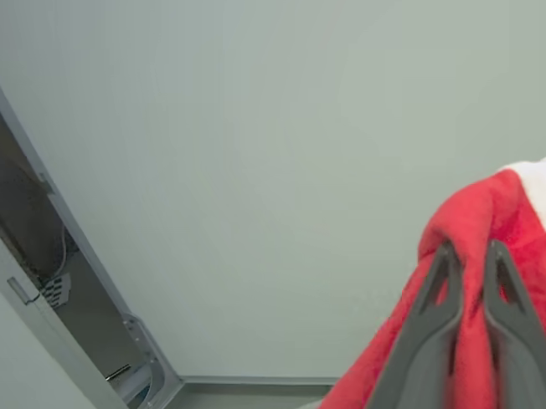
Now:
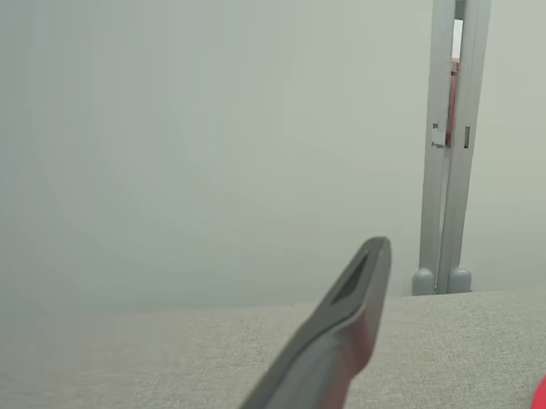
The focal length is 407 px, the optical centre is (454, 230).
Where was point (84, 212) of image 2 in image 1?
[367, 231]
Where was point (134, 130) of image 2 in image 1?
[417, 150]
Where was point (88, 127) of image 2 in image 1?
[374, 150]
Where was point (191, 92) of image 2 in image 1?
[478, 105]
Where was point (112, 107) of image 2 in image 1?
[398, 128]
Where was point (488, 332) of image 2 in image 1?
out of view
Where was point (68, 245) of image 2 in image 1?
[350, 261]
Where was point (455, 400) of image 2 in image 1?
out of view
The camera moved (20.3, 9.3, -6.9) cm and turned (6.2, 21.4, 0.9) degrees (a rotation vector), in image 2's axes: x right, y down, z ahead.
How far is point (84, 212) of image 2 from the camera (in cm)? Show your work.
In image 1: (367, 231)
Lens distortion: too large to triangulate
Estimated depth ≈ 57.3 cm
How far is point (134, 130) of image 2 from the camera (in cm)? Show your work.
In image 1: (417, 150)
Lens distortion: too large to triangulate
Estimated depth ≈ 54.6 cm
